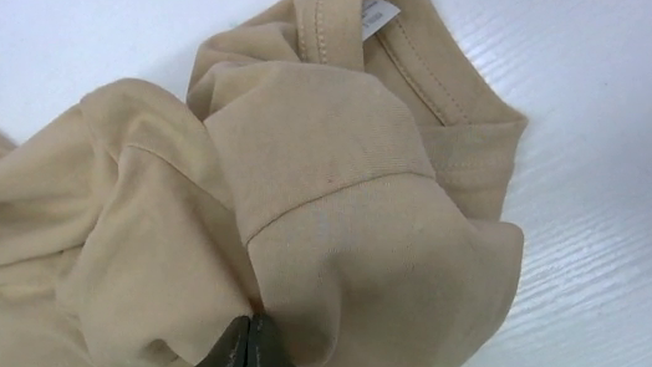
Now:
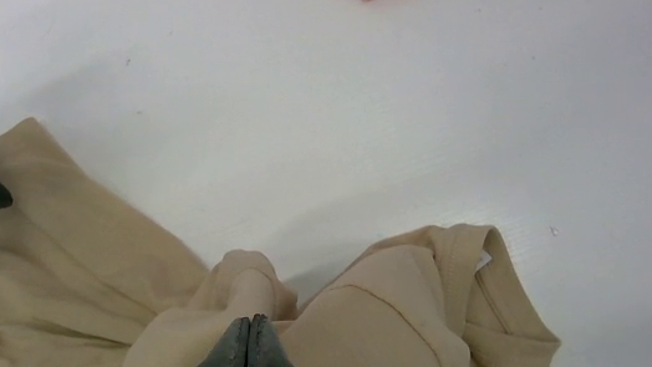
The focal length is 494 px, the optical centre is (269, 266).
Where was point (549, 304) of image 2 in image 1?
[504, 64]
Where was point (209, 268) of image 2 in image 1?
[15, 143]
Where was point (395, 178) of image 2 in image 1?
out of view
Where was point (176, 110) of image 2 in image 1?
out of view
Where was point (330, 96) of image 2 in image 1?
out of view
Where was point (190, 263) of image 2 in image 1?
out of view
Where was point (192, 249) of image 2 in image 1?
out of view
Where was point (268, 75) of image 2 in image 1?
out of view
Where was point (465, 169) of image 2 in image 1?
out of view
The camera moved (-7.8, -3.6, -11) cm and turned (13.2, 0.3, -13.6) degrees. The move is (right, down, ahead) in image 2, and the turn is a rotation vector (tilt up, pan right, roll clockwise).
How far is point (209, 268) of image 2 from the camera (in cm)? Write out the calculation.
Match in image 1: (15, 143)
Lens distortion: small
Corrected for the turn = (15, 143) rotated by (-13.2, -0.3, 13.6) degrees = (44, 204)
Parallax in x = 44 - 209 = -165 px
Pixels from centre = 44 - 269 = -225 px
Depth = (focal length · move right - pixels from centre · move ahead) / parallax = (494 · (-7.8) - (-225) · (-11)) / (-165) = (-3853.2 - 2475) / (-165) = -6328.2 / (-165) = 38.4 cm
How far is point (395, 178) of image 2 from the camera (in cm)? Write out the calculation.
Match in image 1: out of view, so can't triangulate
Depth by eye ≈ 35.7 cm
